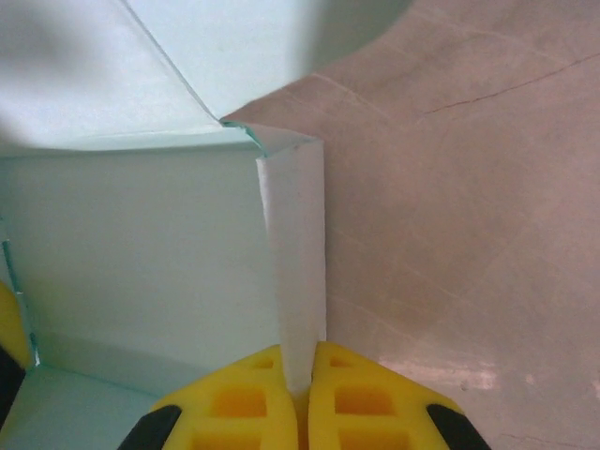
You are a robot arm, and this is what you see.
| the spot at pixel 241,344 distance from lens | 0.125 meters. |
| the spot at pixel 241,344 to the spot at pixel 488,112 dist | 0.100 meters. |
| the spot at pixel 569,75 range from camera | 0.078 meters. |
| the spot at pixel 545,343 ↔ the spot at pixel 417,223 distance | 0.044 meters. |
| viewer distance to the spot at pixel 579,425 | 0.093 meters. |
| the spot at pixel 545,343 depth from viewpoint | 0.092 meters. |
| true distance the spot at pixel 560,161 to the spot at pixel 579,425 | 0.068 meters. |
